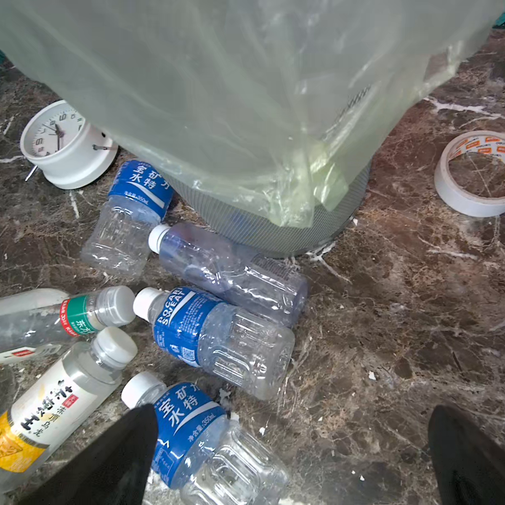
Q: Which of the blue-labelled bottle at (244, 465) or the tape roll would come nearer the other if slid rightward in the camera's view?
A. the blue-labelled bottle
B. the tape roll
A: A.
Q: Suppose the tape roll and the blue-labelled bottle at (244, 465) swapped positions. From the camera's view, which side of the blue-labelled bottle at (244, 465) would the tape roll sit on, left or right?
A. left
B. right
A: A.
